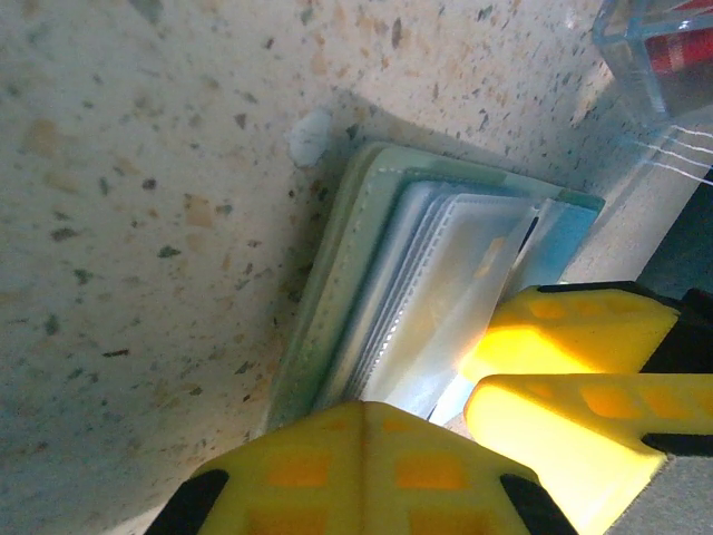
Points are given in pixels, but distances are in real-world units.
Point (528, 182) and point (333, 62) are 7.6 cm apart.
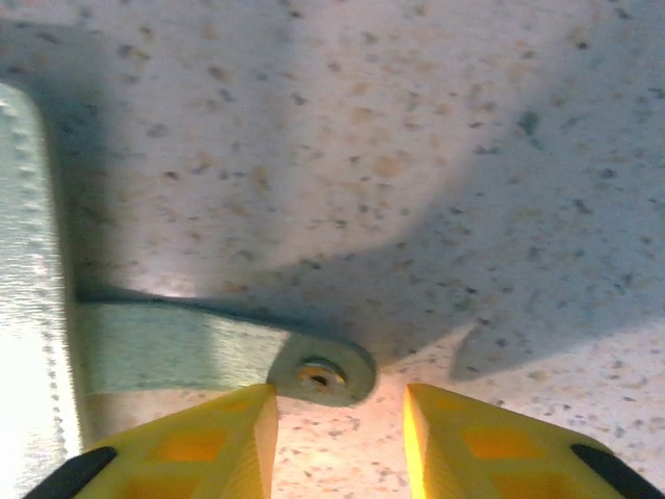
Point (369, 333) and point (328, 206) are 3.0 cm apart.
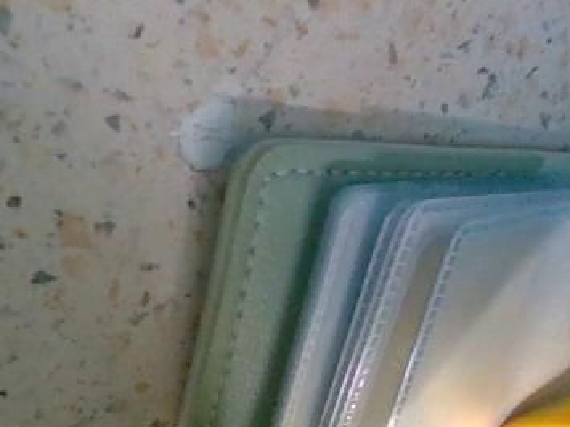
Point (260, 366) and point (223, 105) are 3.6 cm apart.
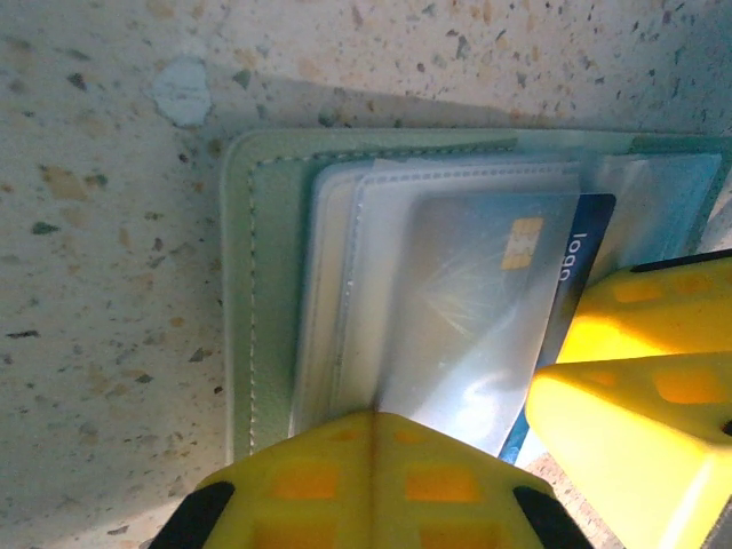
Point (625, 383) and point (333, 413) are 5.7 cm apart.
